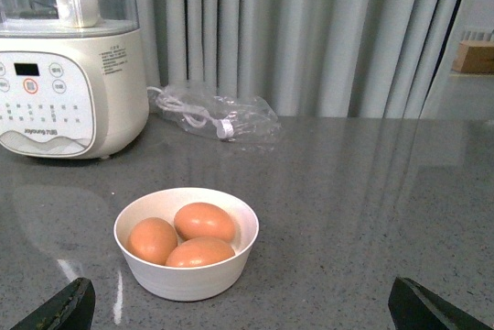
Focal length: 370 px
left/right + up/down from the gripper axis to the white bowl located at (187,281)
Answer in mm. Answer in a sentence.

It's 22 millimetres left and 110 millimetres down.

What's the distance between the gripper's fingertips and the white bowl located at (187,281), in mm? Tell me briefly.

Close to 168 millimetres.

